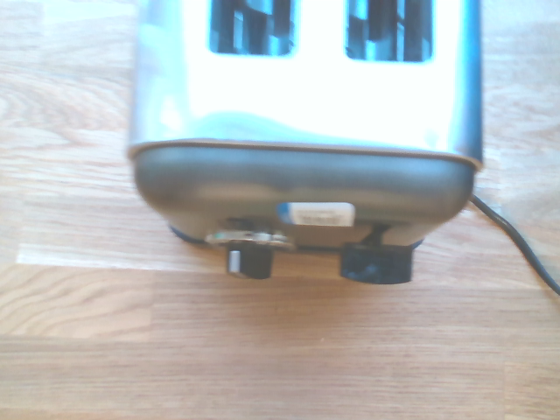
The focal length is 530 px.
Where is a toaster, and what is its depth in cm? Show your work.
Position in the image: (300, 126)
Endpoints: (129, 142), (481, 142)
Size in pixels = 481 − 129 = 352 px
Real size ≈ 14.6 cm
Depth = focal length × real size ÷ size in pixels = 530 × 14.6 ÷ 352 = 22.0 cm
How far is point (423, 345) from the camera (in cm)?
37.3
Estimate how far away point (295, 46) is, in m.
0.22
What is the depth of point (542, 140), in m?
0.40
